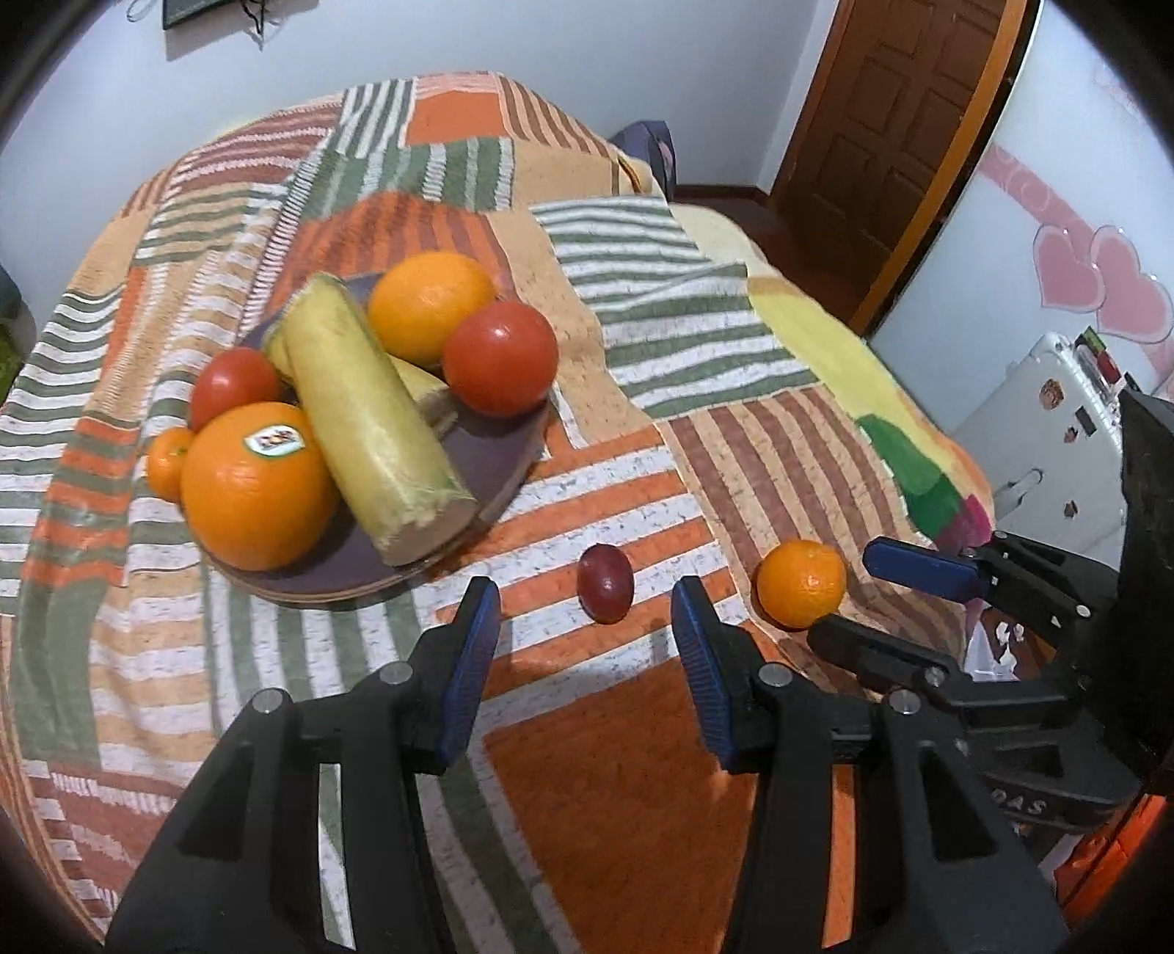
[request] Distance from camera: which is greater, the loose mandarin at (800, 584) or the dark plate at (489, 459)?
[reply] the dark plate
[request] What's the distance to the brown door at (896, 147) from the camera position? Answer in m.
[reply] 1.077 m
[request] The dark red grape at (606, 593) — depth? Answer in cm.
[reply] 14.9 cm
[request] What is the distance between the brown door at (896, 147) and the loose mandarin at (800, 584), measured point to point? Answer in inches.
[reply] 76.2 in
